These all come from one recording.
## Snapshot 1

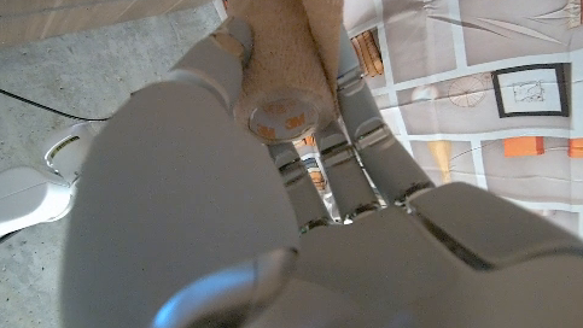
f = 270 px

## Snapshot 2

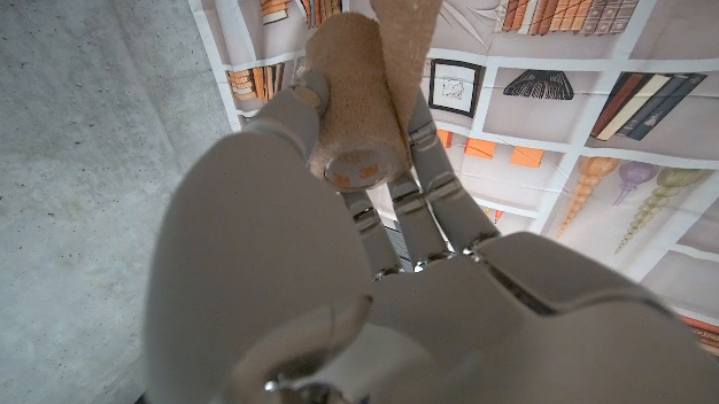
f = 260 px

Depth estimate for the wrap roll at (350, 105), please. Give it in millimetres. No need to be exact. approx. 117 mm
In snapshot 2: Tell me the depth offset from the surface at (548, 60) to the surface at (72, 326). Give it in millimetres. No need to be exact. approx. 294 mm
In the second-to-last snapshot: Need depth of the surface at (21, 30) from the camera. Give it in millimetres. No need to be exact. approx. 523 mm
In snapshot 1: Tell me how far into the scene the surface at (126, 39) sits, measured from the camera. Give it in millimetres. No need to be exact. approx. 772 mm
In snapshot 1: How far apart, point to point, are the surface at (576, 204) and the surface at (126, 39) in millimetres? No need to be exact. approx. 1181 mm
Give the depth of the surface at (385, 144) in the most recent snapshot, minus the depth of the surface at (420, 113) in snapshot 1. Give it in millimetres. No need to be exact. -569 mm
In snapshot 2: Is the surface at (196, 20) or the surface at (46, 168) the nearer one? the surface at (46, 168)
